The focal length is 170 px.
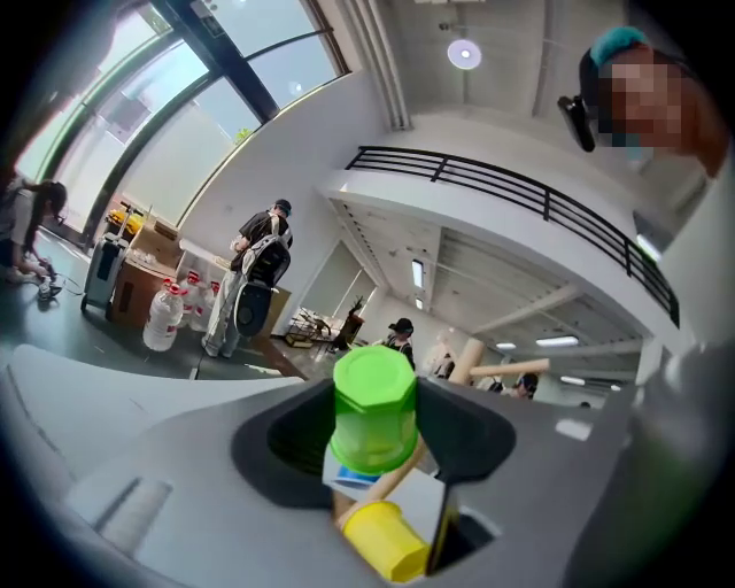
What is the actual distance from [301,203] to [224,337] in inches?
84.50

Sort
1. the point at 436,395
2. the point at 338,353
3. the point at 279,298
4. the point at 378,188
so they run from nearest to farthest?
1. the point at 436,395
2. the point at 378,188
3. the point at 279,298
4. the point at 338,353

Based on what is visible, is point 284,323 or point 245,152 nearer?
point 245,152

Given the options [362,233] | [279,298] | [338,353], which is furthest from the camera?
[338,353]

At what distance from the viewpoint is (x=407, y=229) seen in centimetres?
270.6

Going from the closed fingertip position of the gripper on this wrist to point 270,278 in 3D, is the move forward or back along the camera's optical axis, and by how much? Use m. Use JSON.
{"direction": "forward", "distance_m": 1.283}

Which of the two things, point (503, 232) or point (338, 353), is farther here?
point (338, 353)

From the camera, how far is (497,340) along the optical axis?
193.21 inches

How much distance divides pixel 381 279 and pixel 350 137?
157.75 inches

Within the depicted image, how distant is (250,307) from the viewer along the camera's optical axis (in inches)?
50.90

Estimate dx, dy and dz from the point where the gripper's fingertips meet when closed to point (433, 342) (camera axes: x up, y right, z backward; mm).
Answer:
(-1523, 1908, -5104)

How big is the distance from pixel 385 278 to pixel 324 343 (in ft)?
9.200

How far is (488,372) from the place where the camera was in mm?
139

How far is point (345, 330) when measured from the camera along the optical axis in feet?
16.176

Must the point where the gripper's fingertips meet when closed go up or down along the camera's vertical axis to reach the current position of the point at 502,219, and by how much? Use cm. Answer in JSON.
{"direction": "up", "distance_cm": 83.0}

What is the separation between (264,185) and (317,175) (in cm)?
90.6

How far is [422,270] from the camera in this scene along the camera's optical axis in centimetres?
318.0

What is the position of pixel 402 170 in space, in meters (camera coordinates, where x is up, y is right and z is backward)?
(1.886, 0.451, -2.310)

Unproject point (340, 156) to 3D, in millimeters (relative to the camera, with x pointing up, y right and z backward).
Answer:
(2384, -568, -2529)

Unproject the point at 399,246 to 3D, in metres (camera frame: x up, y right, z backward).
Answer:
(0.961, 0.531, -3.442)

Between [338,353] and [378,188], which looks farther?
[338,353]

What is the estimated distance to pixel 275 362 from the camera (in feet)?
6.766

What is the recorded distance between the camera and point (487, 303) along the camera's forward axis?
3.485m

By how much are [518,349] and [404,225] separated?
16.954ft

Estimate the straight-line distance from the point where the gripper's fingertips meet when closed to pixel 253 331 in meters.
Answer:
1.618

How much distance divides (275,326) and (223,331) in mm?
1776

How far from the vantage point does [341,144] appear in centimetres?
240.4
